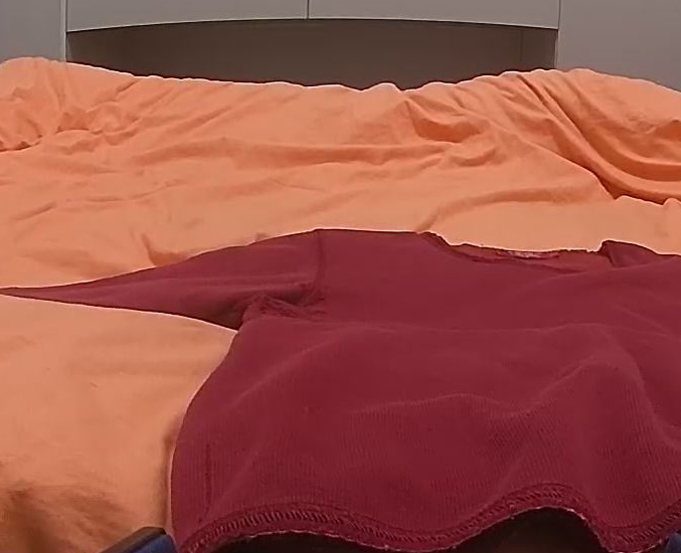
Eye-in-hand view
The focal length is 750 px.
pixel (601, 3) camera depth (millimeters): 1922
pixel (68, 66) → pixel (226, 450) length (millimeters): 1425
Euclidean distance pixel (245, 217) to pixel (589, 93) (millimeters): 613
depth order pixel (68, 66) vs pixel (226, 450) - farther: pixel (68, 66)
dist pixel (133, 183) to pixel (601, 3) (millimeters): 1491
pixel (301, 354) camera range (millimeters): 285
nearer of pixel (589, 93) and pixel (245, 217): pixel (245, 217)
